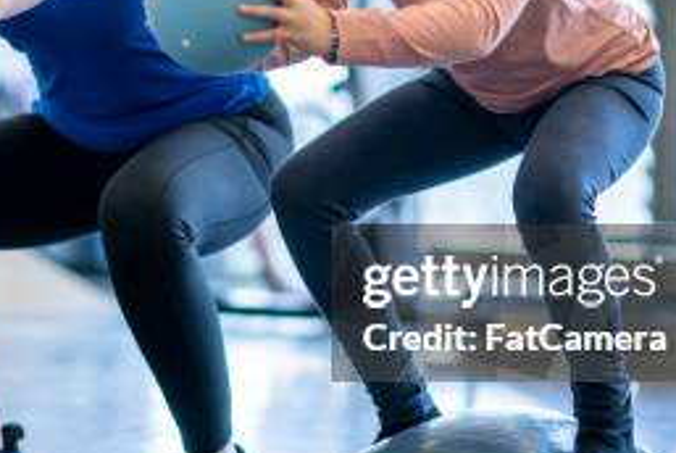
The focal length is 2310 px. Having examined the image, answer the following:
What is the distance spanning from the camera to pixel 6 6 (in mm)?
2926

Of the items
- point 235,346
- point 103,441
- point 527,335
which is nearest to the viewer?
point 527,335

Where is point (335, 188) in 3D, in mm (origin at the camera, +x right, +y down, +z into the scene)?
(-4, -52, 3160)

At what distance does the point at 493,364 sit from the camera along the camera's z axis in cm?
334

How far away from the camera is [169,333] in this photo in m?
3.23

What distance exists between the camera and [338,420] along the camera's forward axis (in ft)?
15.7

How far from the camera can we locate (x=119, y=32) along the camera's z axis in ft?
10.8

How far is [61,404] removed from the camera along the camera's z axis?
4.92 metres

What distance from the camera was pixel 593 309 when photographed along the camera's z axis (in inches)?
117

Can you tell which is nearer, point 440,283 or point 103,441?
point 440,283

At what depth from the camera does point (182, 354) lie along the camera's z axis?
325 cm

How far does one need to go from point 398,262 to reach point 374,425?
128 cm

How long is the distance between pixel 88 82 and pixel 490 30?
0.71 meters

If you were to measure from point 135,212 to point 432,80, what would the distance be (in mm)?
485

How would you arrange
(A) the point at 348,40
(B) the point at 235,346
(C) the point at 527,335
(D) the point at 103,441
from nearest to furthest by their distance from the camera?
(A) the point at 348,40 → (C) the point at 527,335 → (D) the point at 103,441 → (B) the point at 235,346

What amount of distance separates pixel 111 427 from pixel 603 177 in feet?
5.90

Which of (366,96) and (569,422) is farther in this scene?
(366,96)

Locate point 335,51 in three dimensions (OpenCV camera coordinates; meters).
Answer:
(0.00, -0.21, 2.82)

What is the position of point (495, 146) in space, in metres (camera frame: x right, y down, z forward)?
(0.22, -0.11, 3.26)

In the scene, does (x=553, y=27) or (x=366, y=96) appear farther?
(x=366, y=96)

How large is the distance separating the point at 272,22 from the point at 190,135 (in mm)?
511

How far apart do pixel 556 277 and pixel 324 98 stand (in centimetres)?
440

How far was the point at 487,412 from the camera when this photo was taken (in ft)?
10.7
